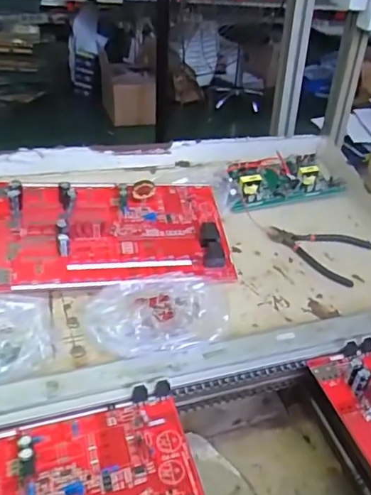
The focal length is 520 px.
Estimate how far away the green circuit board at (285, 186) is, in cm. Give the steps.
Edge pixels: (226, 203), (344, 182)
Real size ≈ 20.6 cm
Size in pixels = √((344 − 226)² + (203 − 182)²) = 120 px
Distance from the camera = focal length × real size / size in pixels = 520 × 20.6 / 120 = 89.3 cm
